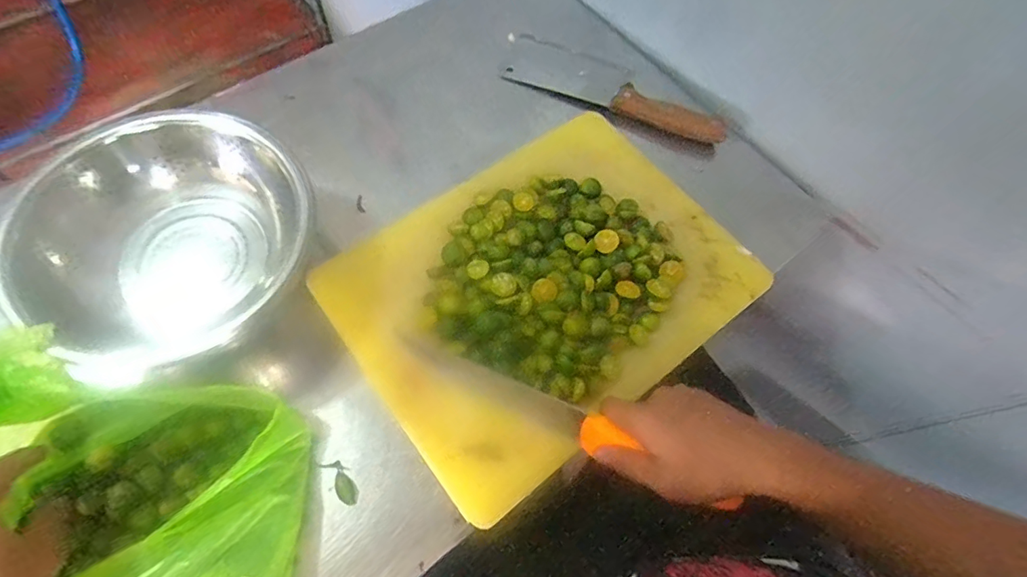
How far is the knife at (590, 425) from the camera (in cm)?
45.3
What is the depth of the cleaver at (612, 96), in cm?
66.1
